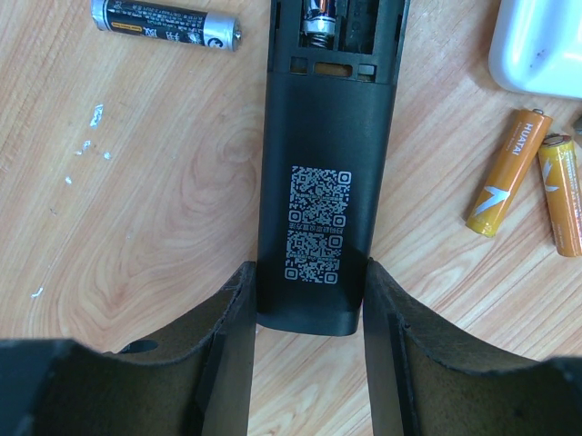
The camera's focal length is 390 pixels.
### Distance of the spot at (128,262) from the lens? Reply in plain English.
About 6.2 inches from the camera.

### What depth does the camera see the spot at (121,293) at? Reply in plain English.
The camera is 6.4 inches from the spot at (121,293).

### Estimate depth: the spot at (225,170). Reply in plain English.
Close to 5.5 inches.

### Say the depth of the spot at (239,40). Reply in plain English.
That's 5.0 inches.

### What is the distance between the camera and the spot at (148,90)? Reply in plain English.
Estimated at 5.3 inches.

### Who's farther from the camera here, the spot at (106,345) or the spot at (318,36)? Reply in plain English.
The spot at (106,345) is the farther one.

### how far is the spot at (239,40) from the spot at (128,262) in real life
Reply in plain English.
The distance is about 3.6 inches.

